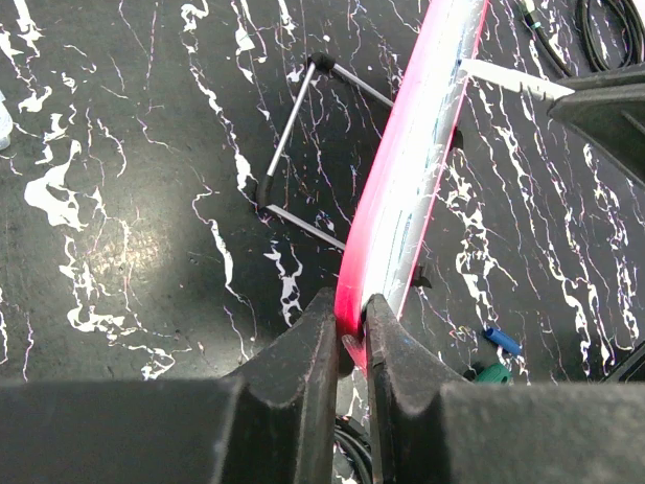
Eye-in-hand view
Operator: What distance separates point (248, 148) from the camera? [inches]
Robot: 14.1 in.
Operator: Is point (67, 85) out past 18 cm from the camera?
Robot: Yes.
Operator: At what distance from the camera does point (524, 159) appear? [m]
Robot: 0.512 m.
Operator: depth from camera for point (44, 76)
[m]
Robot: 0.301 m.
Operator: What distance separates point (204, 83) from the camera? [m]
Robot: 0.350 m.
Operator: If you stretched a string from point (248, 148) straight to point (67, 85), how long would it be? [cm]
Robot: 12.4 cm.
